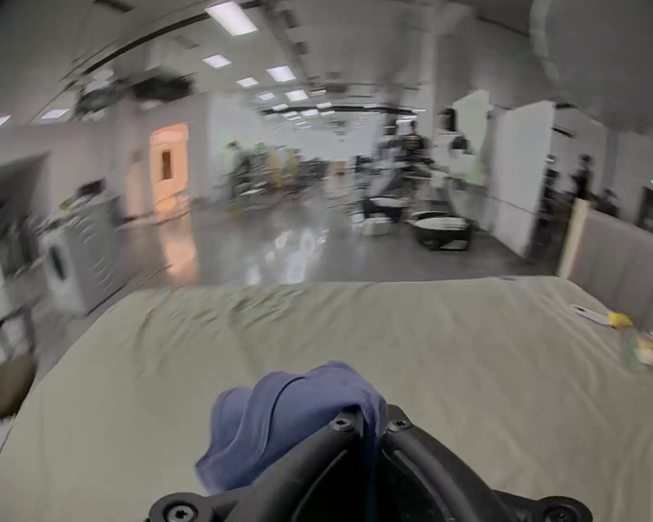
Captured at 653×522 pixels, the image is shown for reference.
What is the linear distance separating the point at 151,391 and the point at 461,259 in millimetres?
2696

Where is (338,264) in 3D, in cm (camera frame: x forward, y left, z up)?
(253.8, -11.6, -3.2)

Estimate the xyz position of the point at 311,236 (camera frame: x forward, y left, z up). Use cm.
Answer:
(346.2, 19.4, 31.3)

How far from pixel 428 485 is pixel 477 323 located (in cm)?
73.9

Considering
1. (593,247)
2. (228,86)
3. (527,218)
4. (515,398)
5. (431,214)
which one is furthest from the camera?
(228,86)

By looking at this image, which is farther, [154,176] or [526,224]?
[154,176]

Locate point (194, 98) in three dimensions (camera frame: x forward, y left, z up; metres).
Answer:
(5.577, 3.505, 4.165)

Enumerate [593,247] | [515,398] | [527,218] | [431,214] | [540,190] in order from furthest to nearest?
1. [431,214]
2. [527,218]
3. [540,190]
4. [593,247]
5. [515,398]

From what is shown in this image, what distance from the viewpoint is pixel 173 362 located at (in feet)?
1.89

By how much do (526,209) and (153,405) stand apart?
10.510 feet

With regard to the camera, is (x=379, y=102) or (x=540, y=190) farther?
(x=379, y=102)

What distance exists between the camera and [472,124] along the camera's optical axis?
3251mm

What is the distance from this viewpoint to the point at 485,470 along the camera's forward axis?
273 millimetres

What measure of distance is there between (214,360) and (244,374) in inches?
4.06

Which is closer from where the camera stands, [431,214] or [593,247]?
[593,247]

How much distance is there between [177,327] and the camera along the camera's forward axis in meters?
0.72

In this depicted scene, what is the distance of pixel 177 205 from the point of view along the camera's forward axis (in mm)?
6067

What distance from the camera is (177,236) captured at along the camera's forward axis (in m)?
4.09

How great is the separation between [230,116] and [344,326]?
23.922 ft

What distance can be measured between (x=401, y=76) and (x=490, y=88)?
2527mm

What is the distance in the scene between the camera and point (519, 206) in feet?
7.90

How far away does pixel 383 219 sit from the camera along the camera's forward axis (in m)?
3.43

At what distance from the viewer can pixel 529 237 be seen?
222.4 cm
